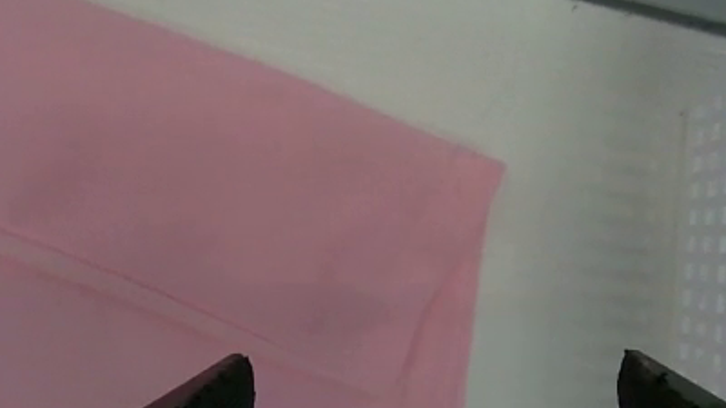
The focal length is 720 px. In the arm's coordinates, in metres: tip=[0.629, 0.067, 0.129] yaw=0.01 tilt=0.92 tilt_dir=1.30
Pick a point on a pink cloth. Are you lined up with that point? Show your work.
Pink cloth: at (98, 204)
Where the gripper would land, going straight down: (335, 313)
Error right in the image: about -0.075 m
Error up in the image: about 0.036 m
Image right, in the arm's axes = (cos(yaw), sin(yaw)) = (cos(0.01), sin(0.01)) = (1.000, 0.010)
Image up, in the arm's axes = (-sin(yaw), cos(yaw)) = (-0.010, 1.000)
Move = error right * image right + error up * image up = -0.075 * (1.000, 0.010) + 0.036 * (-0.010, 1.000) = (-0.075, 0.035) m
New position = tip + move = (0.629, 0.067) + (-0.075, 0.035) = (0.554, 0.102) m
Length of the move = sqrt((-0.075)^2 + 0.035^2) = 0.083 m
Lined up (within 0.02 m)? 0.083 >= 0.02, so no
